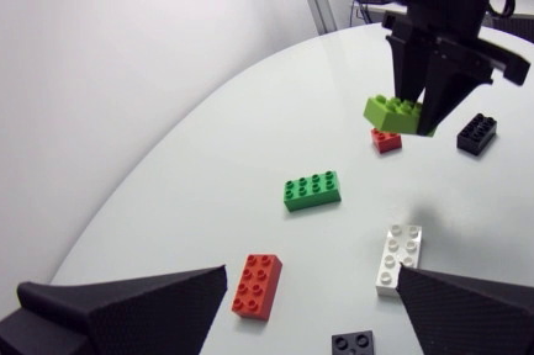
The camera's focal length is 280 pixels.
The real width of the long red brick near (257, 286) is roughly 35 millimetres.
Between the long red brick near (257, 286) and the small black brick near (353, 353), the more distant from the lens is the long red brick.
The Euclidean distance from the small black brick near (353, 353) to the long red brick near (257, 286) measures 108 millimetres.
